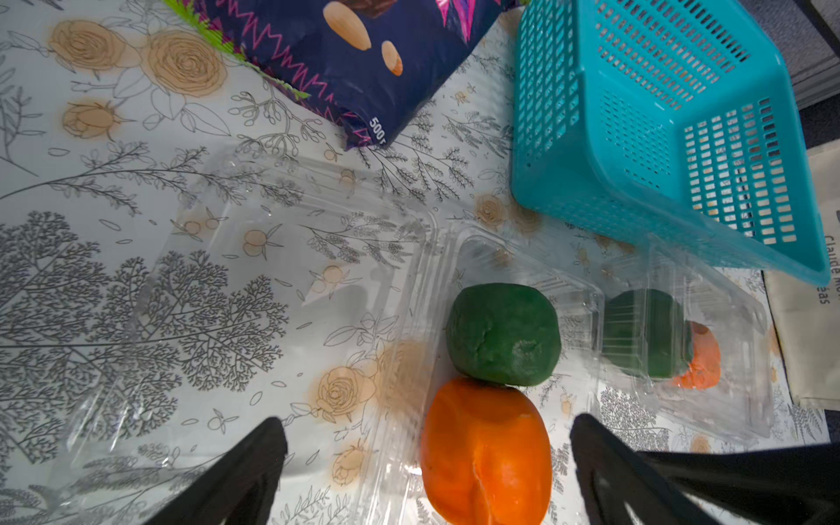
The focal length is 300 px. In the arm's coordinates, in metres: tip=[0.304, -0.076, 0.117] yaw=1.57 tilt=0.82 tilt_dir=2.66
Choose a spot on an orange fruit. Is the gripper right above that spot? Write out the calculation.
Orange fruit: at (487, 455)
Spot straight below the gripper: (353, 384)
Gap right in the picture ≈ 0.051 m
Gap up in the picture ≈ -0.026 m
Picture right, in the arm's axes = (cos(yaw), sin(yaw)) = (cos(1.57), sin(1.57)) = (0.001, 1.000)
Picture up, in the arm's axes = (-sin(yaw), cos(yaw)) = (-1.000, 0.001)
Move = gap right * picture right + gap up * picture up = 0.051 * (0.001, 1.000) + (-0.026) * (-1.000, 0.001) = (0.026, 0.051) m
Goal = tip + move = (0.304, -0.076) + (0.026, 0.051) = (0.330, -0.025) m
Distance to move = sqrt(0.026^2 + 0.051^2) = 0.057 m
Lined up (within 0.02 m)? 0.057 >= 0.02, so no
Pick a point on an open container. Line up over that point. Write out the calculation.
Open container: at (423, 281)
Spot straight below the gripper: (353, 384)
Gap right in the picture ≈ 0.047 m
Gap up in the picture ≈ 0.063 m
Picture right, in the arm's axes = (cos(yaw), sin(yaw)) = (cos(1.57), sin(1.57)) = (0.001, 1.000)
Picture up, in the arm's axes = (-sin(yaw), cos(yaw)) = (-1.000, 0.001)
Move = gap right * picture right + gap up * picture up = 0.047 * (0.001, 1.000) + 0.063 * (-1.000, 0.001) = (-0.063, 0.047) m
Goal = tip + move = (0.304, -0.076) + (-0.063, 0.047) = (0.241, -0.029) m
Distance to move = sqrt((-0.063)^2 + 0.047^2) = 0.079 m
Already lined up (within 0.02 m)? 0.079 >= 0.02, so no
